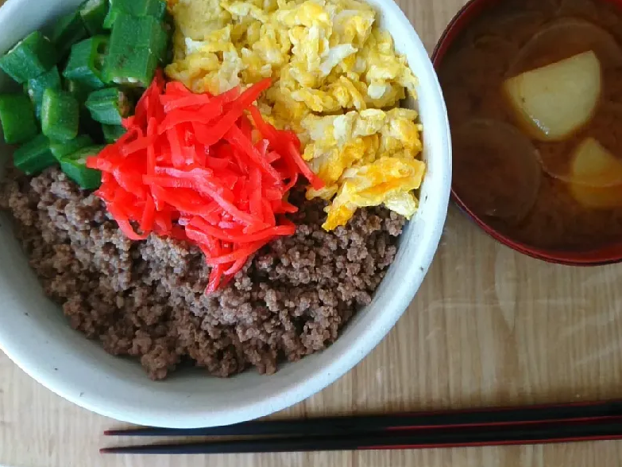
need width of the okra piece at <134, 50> I'd say 2.0 cm.
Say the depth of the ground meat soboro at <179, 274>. About 32.2 cm.
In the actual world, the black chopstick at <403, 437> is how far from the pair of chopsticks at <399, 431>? It comes to 0.3 cm.
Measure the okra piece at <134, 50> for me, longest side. 2.8 cm or so.
